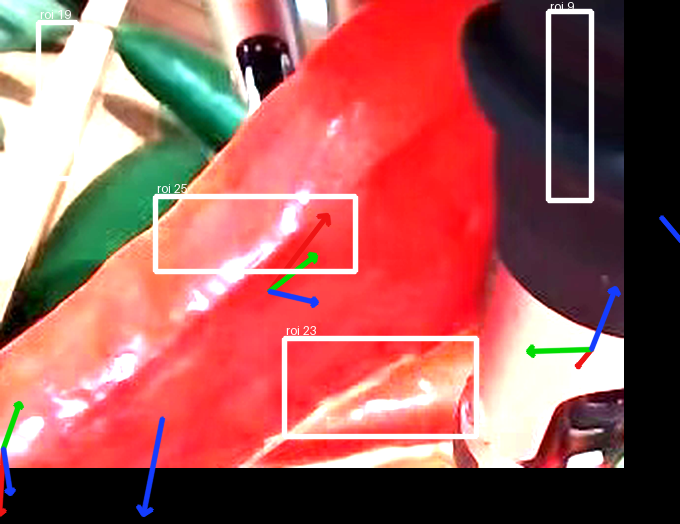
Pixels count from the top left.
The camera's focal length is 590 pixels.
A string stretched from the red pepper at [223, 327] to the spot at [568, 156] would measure six centimetres.
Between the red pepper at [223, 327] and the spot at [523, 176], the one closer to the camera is the spot at [523, 176].
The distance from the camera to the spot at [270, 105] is ten centimetres.
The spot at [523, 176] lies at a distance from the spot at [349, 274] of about three centimetres.
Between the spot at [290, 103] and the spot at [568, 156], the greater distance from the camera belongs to the spot at [290, 103].
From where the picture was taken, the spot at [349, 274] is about nine centimetres away.
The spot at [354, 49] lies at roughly nine centimetres from the camera.
